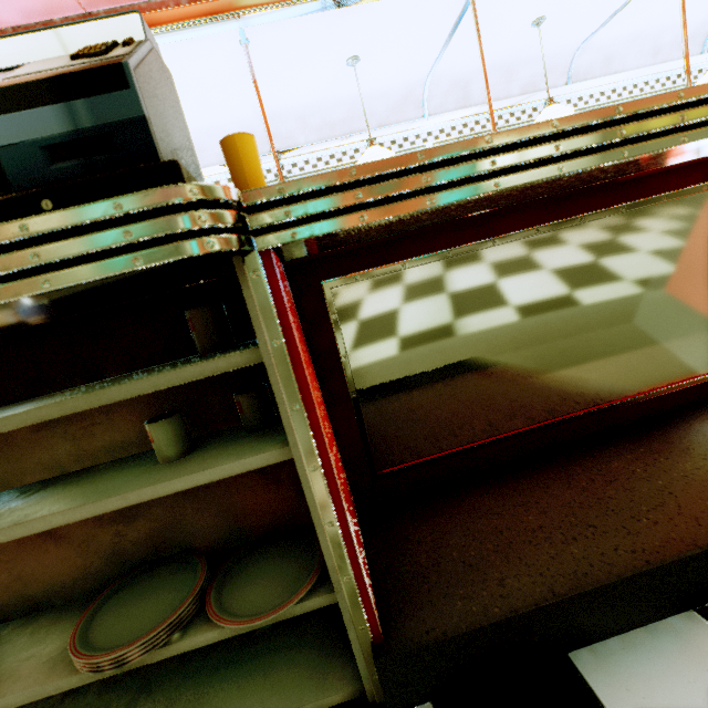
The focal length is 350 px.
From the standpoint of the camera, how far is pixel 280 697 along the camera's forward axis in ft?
2.85

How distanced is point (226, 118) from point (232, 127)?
0.16 metres

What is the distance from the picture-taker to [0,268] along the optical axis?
516 mm

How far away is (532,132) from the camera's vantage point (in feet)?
2.20

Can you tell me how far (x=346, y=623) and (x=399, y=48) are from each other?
4599 millimetres

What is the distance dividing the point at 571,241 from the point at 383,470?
967 mm

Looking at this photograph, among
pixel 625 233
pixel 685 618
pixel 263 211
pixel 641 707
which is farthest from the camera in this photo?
pixel 625 233

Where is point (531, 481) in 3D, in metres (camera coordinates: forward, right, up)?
(1.23, 0.62, -0.44)

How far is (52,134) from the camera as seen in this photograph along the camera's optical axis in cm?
63

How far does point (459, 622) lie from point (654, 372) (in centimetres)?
118

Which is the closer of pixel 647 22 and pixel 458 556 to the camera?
pixel 458 556

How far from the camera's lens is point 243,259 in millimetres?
646

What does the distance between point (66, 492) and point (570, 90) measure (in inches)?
255

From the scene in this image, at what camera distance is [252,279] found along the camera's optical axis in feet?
2.15

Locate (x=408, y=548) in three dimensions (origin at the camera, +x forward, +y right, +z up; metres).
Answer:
(1.07, 0.17, -0.59)

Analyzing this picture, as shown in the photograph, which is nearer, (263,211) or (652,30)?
(263,211)

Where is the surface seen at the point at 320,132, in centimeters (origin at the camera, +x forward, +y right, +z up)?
(441, -42, 277)

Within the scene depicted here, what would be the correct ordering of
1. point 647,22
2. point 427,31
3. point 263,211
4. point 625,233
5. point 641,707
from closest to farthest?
1. point 263,211
2. point 641,707
3. point 625,233
4. point 427,31
5. point 647,22

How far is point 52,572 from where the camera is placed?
97 centimetres

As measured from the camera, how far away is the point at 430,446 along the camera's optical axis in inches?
51.0

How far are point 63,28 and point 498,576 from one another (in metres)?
1.68

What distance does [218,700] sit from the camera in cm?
90

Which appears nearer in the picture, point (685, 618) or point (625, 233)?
point (685, 618)
